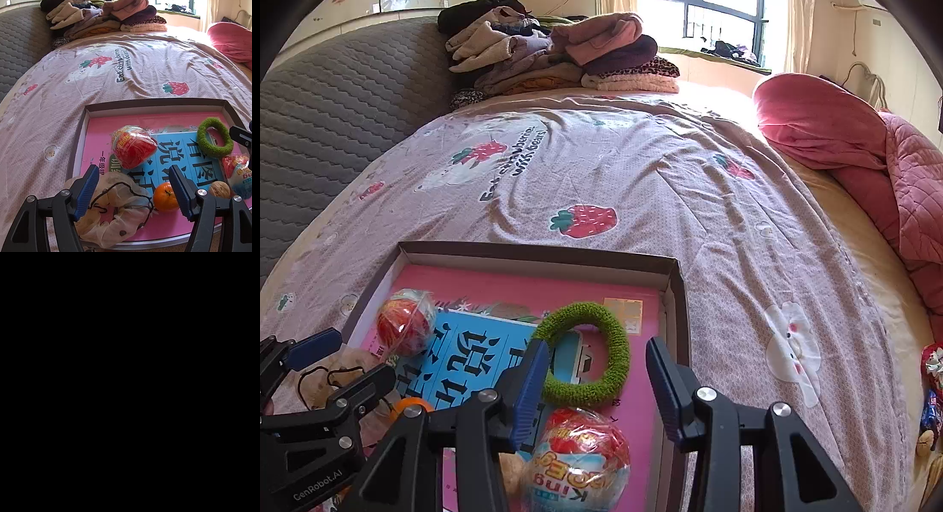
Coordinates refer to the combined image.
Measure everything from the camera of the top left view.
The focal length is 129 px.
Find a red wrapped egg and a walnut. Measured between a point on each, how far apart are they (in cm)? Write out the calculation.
Red wrapped egg: pixel (134, 148), depth ≈ 14.8 cm
Walnut: pixel (219, 189), depth ≈ 12.9 cm
Gap across the image ≈ 12.3 cm
Depth gap = 14.8 − 12.9 = 1.9 cm
Straight-line distance = √(gap across the image² + depth gap²) = √(12.3² + 1.9²) = 12.4 cm
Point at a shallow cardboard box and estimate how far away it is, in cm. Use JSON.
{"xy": [158, 102], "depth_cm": 23.7}
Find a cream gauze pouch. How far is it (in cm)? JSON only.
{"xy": [116, 202], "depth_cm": 13.1}
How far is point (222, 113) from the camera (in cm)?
23.9
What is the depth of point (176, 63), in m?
0.373
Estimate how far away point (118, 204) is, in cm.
13.1
